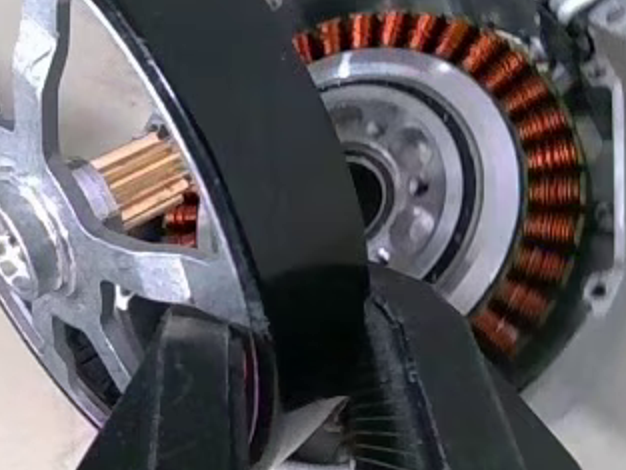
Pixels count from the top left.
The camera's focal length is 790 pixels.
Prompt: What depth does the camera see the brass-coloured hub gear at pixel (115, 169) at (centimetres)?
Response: I'd say 11.6 cm.

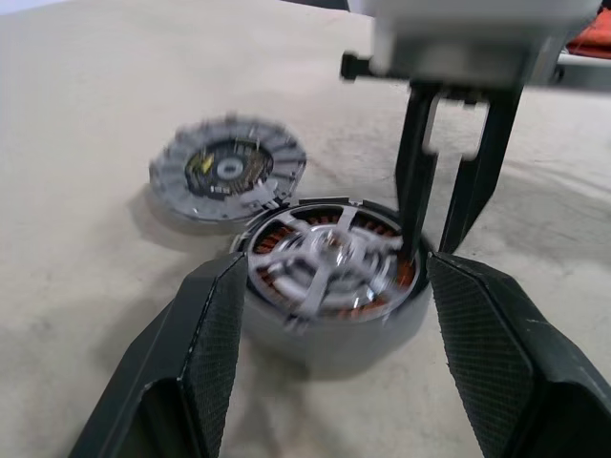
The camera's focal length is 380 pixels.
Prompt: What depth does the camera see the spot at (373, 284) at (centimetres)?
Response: I'd say 15.8 cm.

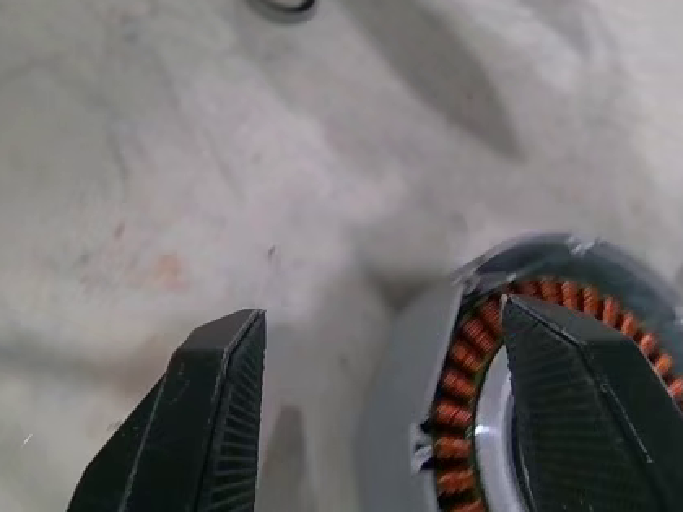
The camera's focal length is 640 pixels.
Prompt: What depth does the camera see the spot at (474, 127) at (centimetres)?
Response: I'd say 19.5 cm.

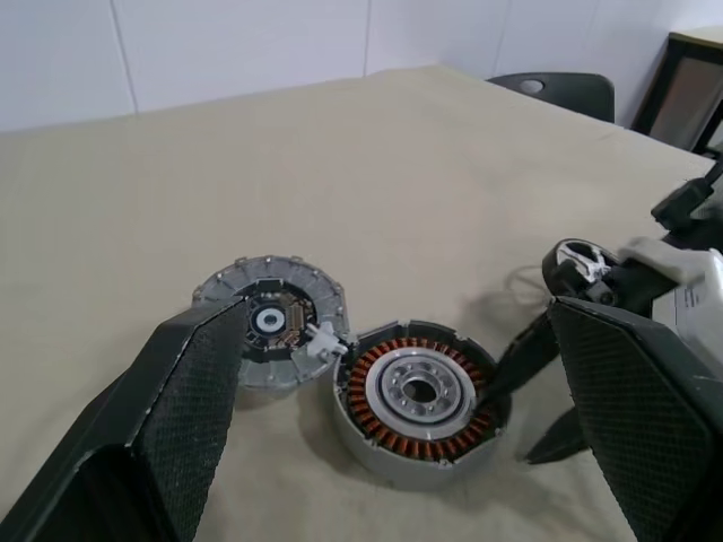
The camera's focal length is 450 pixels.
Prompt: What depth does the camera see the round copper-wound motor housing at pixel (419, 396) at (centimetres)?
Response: I'd say 21.9 cm.

